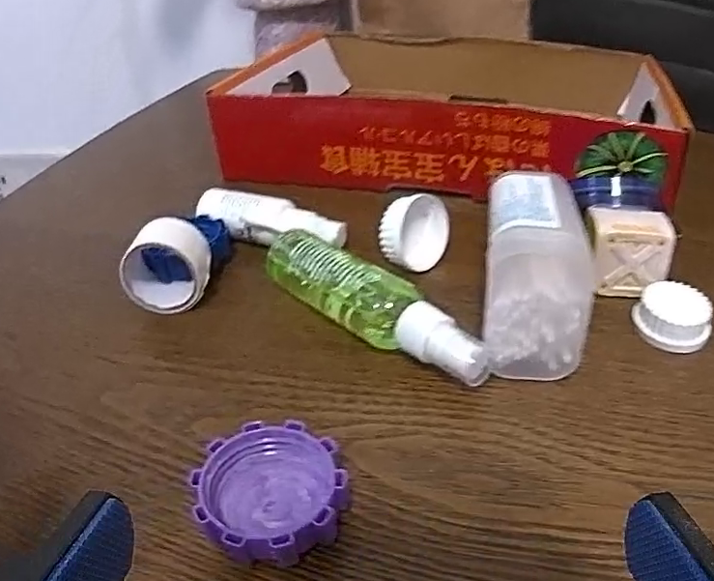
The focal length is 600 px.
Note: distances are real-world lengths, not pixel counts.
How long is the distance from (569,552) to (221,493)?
122 millimetres

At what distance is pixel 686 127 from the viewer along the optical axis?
31.0 centimetres

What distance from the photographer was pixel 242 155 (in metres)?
0.420

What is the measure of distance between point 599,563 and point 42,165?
1.143 metres

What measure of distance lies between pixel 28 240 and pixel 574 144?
15.15 inches

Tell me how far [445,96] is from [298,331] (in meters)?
0.372

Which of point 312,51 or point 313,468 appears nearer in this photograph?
point 313,468

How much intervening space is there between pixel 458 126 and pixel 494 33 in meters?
0.292

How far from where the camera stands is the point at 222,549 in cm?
19.0

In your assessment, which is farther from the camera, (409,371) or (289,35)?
(289,35)

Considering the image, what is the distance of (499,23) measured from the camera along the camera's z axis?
0.568 metres

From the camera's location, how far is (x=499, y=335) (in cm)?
23.8

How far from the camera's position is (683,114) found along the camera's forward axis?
12.97 inches

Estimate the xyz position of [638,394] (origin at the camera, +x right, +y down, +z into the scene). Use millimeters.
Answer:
(122, 44, 234)

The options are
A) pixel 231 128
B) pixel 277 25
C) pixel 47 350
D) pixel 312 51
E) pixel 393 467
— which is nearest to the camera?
pixel 393 467

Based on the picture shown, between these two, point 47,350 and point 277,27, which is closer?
point 47,350

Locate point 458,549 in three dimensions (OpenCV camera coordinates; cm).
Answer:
(3.4, 8.7, 18.4)

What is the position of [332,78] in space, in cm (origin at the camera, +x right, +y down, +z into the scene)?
(-2.5, -21.1, 56.7)

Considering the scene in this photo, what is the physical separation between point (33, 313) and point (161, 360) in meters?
0.110

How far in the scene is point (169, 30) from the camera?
31.03 inches

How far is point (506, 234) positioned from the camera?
0.743ft

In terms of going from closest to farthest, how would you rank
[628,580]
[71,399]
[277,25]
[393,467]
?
[628,580], [393,467], [71,399], [277,25]

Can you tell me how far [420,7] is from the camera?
0.596m
